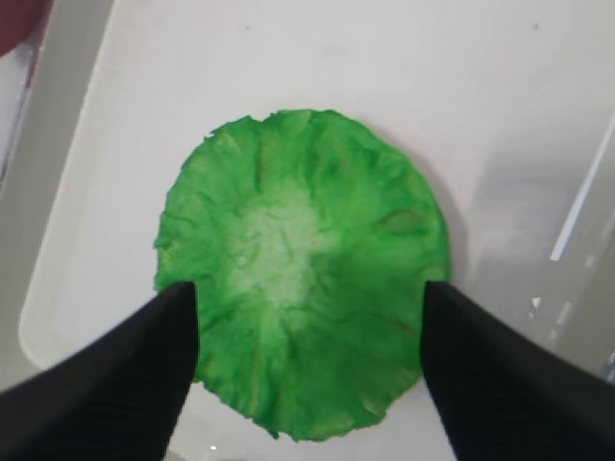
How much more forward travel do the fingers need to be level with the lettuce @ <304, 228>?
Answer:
58mm.
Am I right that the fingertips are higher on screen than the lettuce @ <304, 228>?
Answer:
No.
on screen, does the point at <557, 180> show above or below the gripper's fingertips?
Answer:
Above.
